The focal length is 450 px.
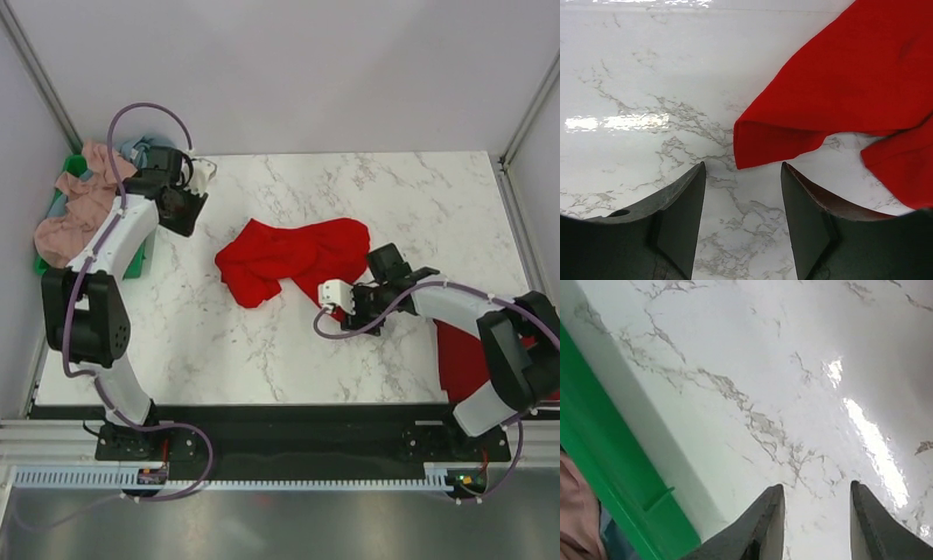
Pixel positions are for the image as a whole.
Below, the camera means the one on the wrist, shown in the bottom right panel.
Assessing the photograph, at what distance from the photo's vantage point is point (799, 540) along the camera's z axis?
296 millimetres

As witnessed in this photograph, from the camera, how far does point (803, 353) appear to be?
259 mm

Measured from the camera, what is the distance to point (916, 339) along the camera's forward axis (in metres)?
0.238

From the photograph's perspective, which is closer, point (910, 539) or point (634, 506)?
point (910, 539)

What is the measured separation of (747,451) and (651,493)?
65 millimetres

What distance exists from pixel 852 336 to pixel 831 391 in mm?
34

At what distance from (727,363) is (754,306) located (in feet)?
0.122

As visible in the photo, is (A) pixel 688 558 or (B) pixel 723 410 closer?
(A) pixel 688 558

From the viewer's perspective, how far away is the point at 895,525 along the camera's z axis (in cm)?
10.2

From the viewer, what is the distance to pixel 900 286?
233mm

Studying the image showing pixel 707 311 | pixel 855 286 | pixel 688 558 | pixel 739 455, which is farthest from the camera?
pixel 739 455

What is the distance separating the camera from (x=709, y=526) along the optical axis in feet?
1.025

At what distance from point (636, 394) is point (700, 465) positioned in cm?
6.0

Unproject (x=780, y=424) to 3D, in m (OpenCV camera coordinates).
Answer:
(0.021, 0.003, 0.276)

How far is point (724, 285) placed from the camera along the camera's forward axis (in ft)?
0.859

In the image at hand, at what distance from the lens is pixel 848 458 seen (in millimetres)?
269

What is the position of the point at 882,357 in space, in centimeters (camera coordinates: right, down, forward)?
(7.6, -3.5, 24.6)

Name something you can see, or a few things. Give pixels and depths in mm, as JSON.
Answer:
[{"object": "bin", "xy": [574, 413], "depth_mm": 251}]
